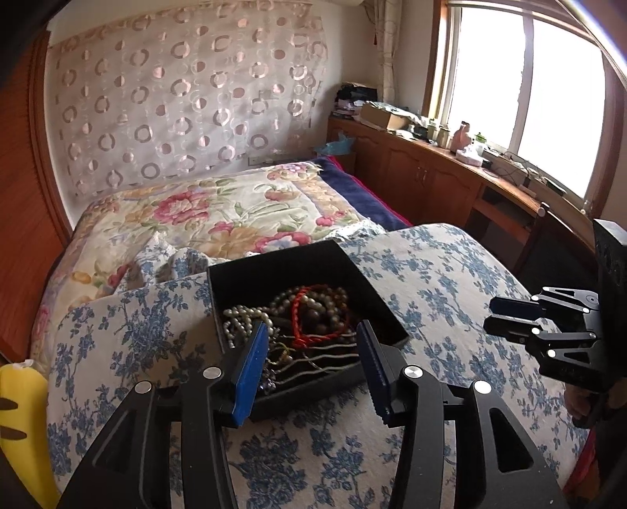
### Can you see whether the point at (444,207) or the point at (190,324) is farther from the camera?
the point at (444,207)

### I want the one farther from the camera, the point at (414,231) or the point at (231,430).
the point at (414,231)

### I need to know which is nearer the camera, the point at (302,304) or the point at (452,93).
the point at (302,304)

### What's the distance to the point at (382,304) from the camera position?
7.3 in

